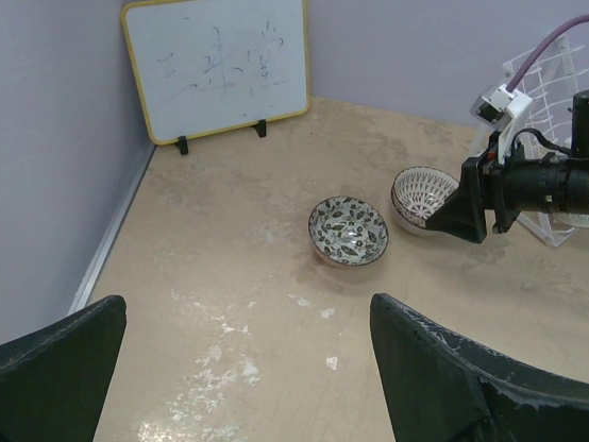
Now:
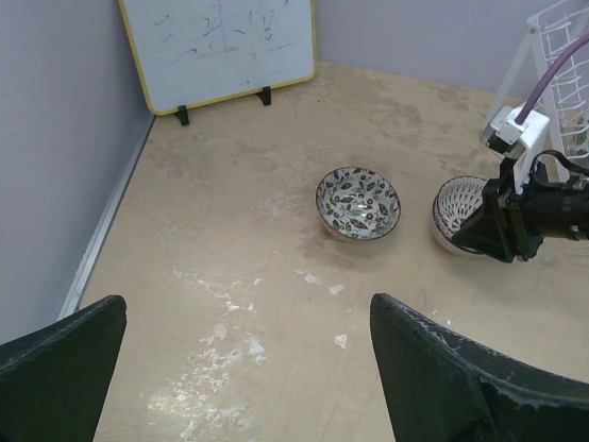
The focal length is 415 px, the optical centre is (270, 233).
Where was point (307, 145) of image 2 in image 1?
[300, 175]
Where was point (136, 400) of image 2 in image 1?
[133, 419]
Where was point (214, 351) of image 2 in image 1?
[209, 371]
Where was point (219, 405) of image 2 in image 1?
[214, 425]
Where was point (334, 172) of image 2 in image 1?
[326, 201]
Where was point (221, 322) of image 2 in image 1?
[217, 344]
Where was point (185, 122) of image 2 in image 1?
[184, 152]
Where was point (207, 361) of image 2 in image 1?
[203, 382]
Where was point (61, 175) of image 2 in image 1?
[66, 201]
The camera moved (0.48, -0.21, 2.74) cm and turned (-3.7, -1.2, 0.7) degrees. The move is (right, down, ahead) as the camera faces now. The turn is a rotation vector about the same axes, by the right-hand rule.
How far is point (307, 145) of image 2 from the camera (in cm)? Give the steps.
Same point in image 1: (300, 175)
Lens distortion: small
Without the rotation = (300, 175) rotated by (3.7, 1.2, -0.7) degrees = (308, 147)
Parallax in y = 147 − 145 = 2 px, too small to triangulate
Estimated depth ≈ 67.7 cm
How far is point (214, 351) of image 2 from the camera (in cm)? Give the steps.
Same point in image 1: (209, 371)
Lens distortion: small
Without the rotation = (209, 371) rotated by (3.7, 1.2, -0.7) degrees = (220, 342)
Parallax in y = 342 − 351 = -9 px, too small to triangulate
Estimated depth ≈ 51.1 cm
